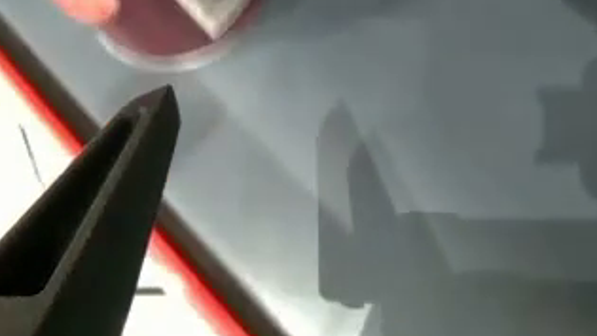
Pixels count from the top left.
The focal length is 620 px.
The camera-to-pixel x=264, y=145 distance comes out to 0.22 m.
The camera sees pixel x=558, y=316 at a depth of 0.19 m.
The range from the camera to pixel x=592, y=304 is 0.19 m.
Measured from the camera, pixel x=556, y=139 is 0.20 m away.
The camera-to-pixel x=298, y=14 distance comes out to 0.22 m.
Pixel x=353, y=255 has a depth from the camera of 0.21 m.
